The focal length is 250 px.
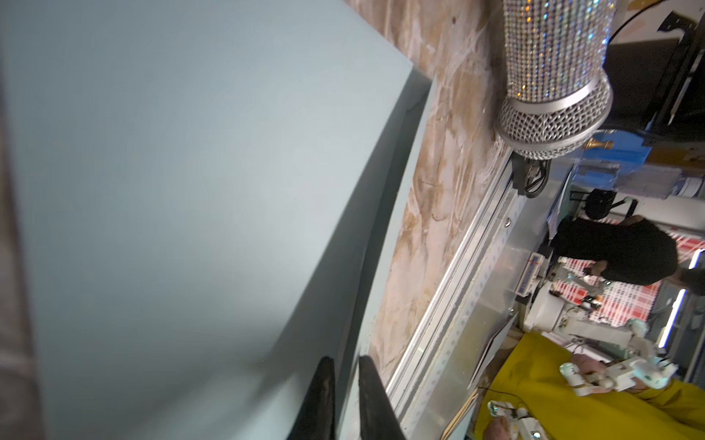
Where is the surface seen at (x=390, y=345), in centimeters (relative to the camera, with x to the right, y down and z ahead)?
(2.8, 7.2, 16.4)

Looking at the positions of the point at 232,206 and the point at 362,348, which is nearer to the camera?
the point at 232,206

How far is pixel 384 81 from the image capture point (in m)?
0.084

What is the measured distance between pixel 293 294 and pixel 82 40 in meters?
0.072

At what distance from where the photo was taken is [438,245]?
0.541 feet

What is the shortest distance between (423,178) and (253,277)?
0.091 m

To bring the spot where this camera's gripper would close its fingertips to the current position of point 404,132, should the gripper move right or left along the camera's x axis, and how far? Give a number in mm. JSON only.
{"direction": "right", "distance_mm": 22}

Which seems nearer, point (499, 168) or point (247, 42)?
point (247, 42)

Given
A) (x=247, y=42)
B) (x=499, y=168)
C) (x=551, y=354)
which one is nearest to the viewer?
(x=247, y=42)

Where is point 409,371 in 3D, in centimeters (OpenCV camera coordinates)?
(5.2, 11.4, 21.0)

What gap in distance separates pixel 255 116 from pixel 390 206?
60 millimetres

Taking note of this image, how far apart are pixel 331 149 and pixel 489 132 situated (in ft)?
0.441

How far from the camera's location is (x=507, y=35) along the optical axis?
0.370ft

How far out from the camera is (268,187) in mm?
68

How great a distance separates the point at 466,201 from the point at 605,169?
60.6 cm

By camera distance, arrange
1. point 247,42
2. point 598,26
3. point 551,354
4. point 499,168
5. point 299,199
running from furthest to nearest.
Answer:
point 551,354, point 499,168, point 598,26, point 299,199, point 247,42

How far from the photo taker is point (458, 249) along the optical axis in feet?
0.644

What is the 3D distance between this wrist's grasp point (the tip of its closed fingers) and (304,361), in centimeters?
1.9

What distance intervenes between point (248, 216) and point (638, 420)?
1.158 metres

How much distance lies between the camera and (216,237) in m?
0.064

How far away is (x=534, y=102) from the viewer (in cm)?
12.8

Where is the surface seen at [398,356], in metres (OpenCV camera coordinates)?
(0.037, 0.088, 0.182)

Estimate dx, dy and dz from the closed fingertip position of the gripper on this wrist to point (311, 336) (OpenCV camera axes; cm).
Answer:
(-1.5, -1.0, 0.5)

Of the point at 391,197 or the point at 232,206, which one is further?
the point at 391,197

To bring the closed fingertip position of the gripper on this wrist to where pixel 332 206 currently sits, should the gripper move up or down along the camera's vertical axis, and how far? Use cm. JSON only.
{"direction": "up", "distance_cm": 5.8}

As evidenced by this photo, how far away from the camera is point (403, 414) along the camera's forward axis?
0.236 meters

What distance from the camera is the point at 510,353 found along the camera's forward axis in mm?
886
